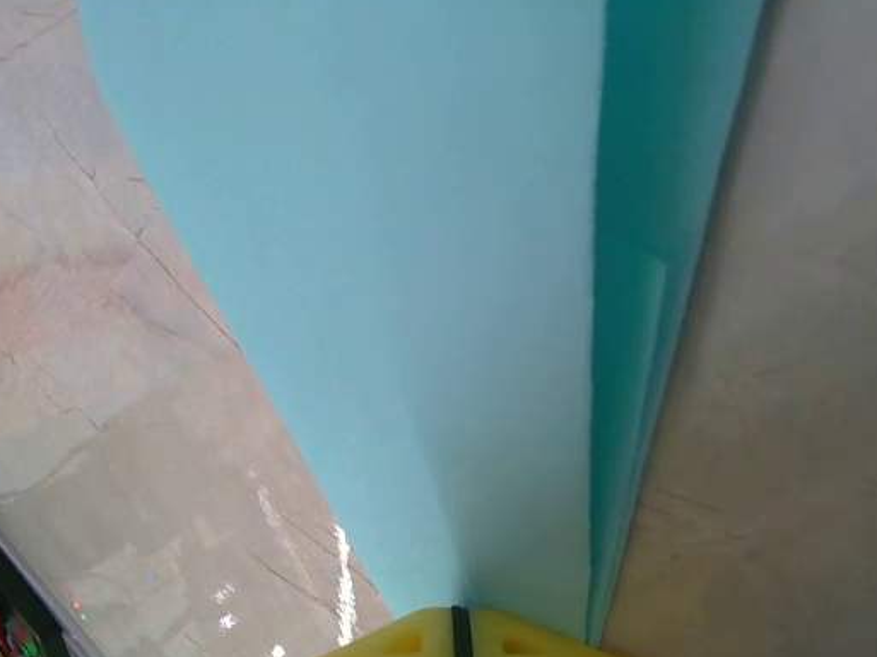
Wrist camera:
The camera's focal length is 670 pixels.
Does the TCP fall short of the turquoise sheet at (371, 159) after 20 millimetres along its heading? Write 1 for yes and 0 for no.
0
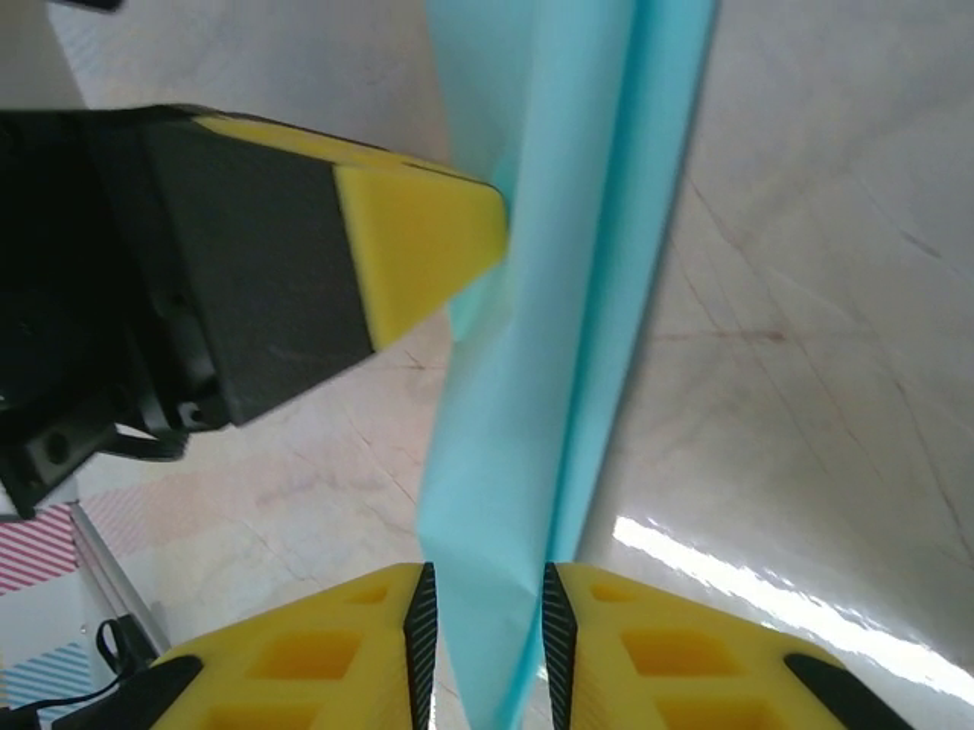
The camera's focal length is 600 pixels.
Does the TCP fall short of the thin turquoise paper sheet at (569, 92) after 30 millimetres along its heading? Write 1 for yes and 0 for no.
1
